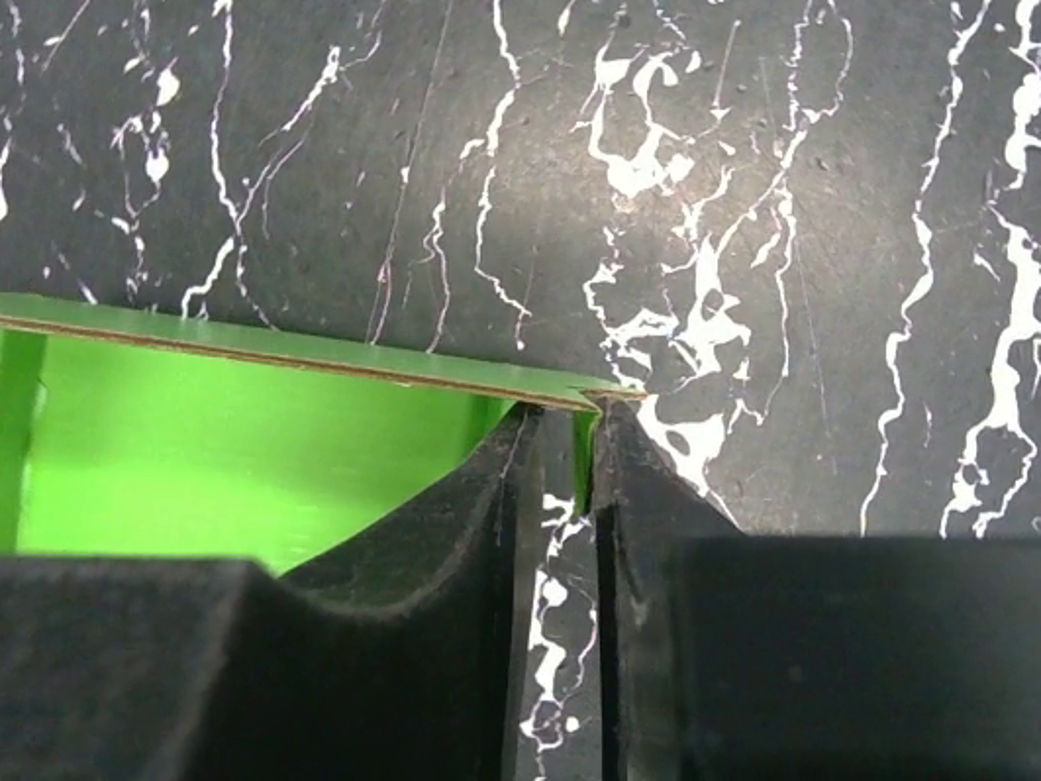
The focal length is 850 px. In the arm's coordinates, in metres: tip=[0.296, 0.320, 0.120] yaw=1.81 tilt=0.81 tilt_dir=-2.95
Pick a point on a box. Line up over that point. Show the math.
Box: at (177, 436)
Where the gripper would land: (560, 356)
Offset right in the picture ~ -0.107 m
Offset up in the picture ~ -0.019 m
Picture right, in the arm's axes = (cos(yaw), sin(yaw)) = (cos(1.81), sin(1.81)) = (-0.237, 0.972)
Picture up, in the arm's axes = (-sin(yaw), cos(yaw)) = (-0.972, -0.237)
Move = offset right * picture right + offset up * picture up = -0.107 * (-0.237, 0.972) + (-0.019) * (-0.972, -0.237) = (0.044, -0.100) m
New position = tip + move = (0.296, 0.320) + (0.044, -0.100) = (0.340, 0.220) m
Distance to move = sqrt(0.044**2 + (-0.100)**2) = 0.109 m
Already lined up (within 0.02 m)? 0.109 >= 0.02, so no
